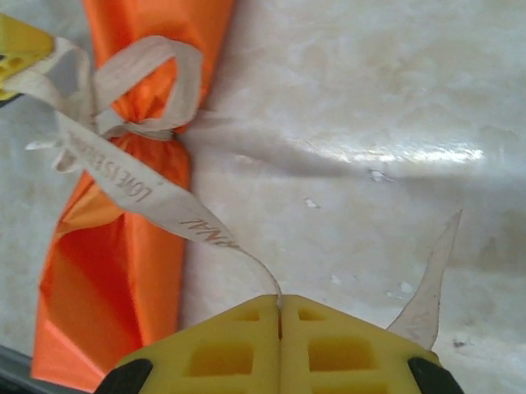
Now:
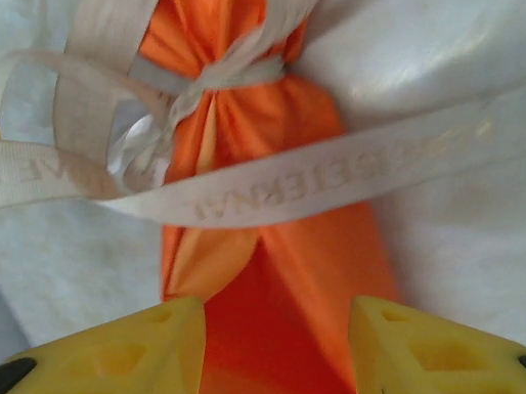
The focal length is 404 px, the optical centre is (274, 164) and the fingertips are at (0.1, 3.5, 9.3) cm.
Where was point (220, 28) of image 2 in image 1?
[144, 108]
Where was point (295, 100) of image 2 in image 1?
[169, 154]
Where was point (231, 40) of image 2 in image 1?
[147, 117]
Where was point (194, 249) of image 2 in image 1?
[88, 203]
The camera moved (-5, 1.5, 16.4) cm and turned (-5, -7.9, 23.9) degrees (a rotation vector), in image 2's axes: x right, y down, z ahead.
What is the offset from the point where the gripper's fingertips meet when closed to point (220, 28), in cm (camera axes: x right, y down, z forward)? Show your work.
Same point in image 1: (144, 108)
Lens distortion: small
With the camera's turn undone = (144, 108) rotated by (5, 7.9, -23.9) degrees = (183, 120)
Disparity in y = 120 - 28 = 92 px
Pixels from centre = 120 - 164 = -44 px
Depth = (focal length * move down - pixels from centre * move ahead) / disparity = (404 * 1.5 - (-44) * 16.4) / 92 = (606 - (-721.6)) / 92 = 1327.6 / 92 = 14.4 cm
Right of the camera = (x - centre x) * depth / focal length = (220 - 274) * 14.4 / 404 = -1.9 cm
Down from the camera = (y - centre y) * depth / focal length = (28 - 164) * 14.4 / 404 = -4.8 cm
Offset = (right, down, depth) - fingertips = (-1.9, -4.8, 14.4) - (0.1, 3.5, 9.3) = (-2.0, -8.3, 5.1) cm
Between the fingers? no
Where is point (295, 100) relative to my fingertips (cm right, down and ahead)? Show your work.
Same point in image 1: (169, 154)
Lens distortion: small
With the camera's turn undone = (169, 154) rotated by (5, 7.9, -23.9) degrees = (223, 151)
Disparity in x = 223 - 295 = -72 px
Pixels from centre = 223 - 274 = -51 px
Depth = (focal length * move right - pixels from centre * move ahead) / disparity = (404 * (-5) - (-51) * 16.4) / (-72) = (-2020 - (-836.4)) / (-72) = -1183.6 / (-72) = 16.4 cm
Right of the camera = (x - centre x) * depth / focal length = (295 - 274) * 16.4 / 404 = 0.9 cm
Down from the camera = (y - centre y) * depth / focal length = (100 - 164) * 16.4 / 404 = -2.6 cm
Offset = (right, down, depth) - fingertips = (0.9, -2.6, 16.4) - (0.1, 3.5, 9.3) = (0.8, -6.1, 7.1) cm
Between the fingers? no
